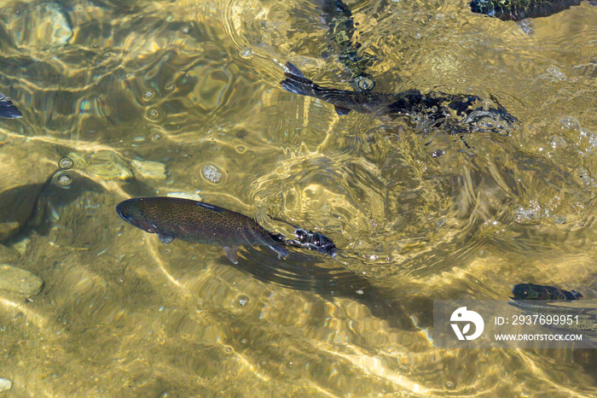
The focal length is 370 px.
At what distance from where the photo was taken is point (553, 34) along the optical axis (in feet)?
19.1

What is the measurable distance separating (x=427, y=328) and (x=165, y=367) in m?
2.62

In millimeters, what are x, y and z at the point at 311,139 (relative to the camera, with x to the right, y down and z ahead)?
(175, -787, 4945)

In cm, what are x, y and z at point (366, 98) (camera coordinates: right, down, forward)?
(90, -133, 493)

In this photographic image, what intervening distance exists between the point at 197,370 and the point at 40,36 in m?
5.64

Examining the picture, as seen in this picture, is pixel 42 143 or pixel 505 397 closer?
pixel 505 397

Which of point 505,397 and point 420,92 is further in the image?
point 420,92

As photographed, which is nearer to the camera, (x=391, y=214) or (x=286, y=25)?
(x=391, y=214)

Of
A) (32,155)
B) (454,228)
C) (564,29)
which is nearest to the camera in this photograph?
(454,228)

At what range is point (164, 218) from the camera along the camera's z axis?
12.5 feet

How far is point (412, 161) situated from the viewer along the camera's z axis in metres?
4.60

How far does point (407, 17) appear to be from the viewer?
5742 millimetres

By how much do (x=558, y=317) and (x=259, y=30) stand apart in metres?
5.40

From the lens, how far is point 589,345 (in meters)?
3.62

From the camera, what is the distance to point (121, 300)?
405cm

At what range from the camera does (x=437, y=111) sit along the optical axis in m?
4.81

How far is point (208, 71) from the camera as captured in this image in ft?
17.9

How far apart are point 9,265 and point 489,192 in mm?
5573

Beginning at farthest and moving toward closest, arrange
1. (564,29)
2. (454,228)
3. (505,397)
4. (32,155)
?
(564,29) > (32,155) > (454,228) > (505,397)

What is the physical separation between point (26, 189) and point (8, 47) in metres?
2.62

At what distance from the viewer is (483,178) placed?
4.39m

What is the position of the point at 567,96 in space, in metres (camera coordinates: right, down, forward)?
(3.51, -1.33, 4.86)

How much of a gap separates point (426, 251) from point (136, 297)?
3207 millimetres
